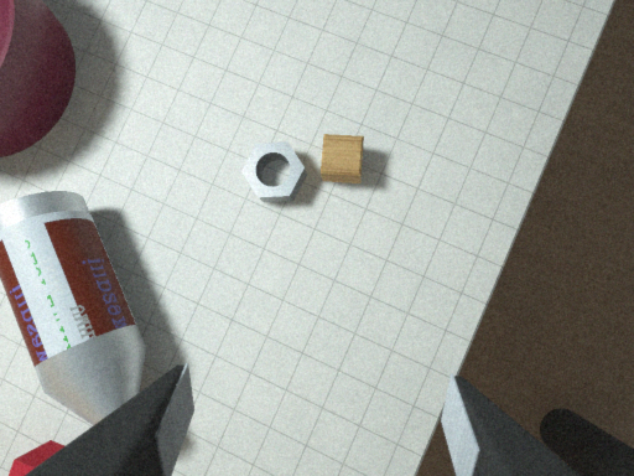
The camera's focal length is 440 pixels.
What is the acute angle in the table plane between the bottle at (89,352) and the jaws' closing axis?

~62°

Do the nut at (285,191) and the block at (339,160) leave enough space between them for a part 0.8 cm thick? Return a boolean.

true

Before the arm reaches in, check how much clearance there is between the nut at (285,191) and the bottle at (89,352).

~11.0 cm

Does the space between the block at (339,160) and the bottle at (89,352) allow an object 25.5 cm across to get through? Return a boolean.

false

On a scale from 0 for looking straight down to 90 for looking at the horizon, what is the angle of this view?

~7°

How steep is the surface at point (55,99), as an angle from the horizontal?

~82°

